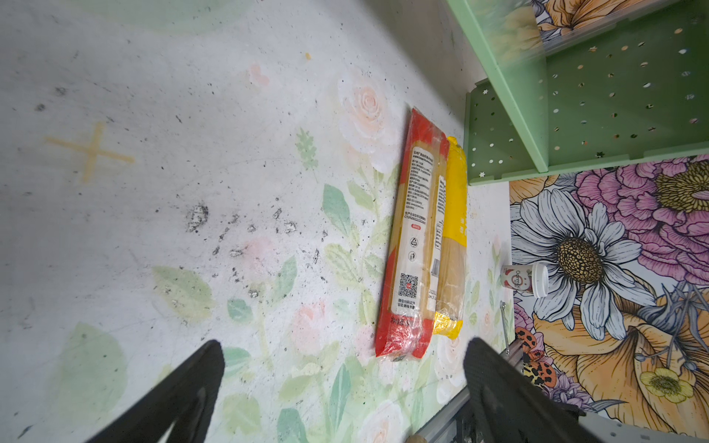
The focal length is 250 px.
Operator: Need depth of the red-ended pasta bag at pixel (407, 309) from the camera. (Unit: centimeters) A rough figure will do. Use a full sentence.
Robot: The red-ended pasta bag at pixel (407, 309) appears at a camera distance of 27 cm.
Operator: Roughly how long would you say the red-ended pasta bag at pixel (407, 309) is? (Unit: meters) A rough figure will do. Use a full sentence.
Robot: The span of the red-ended pasta bag at pixel (407, 309) along its longest direction is 0.27 m.
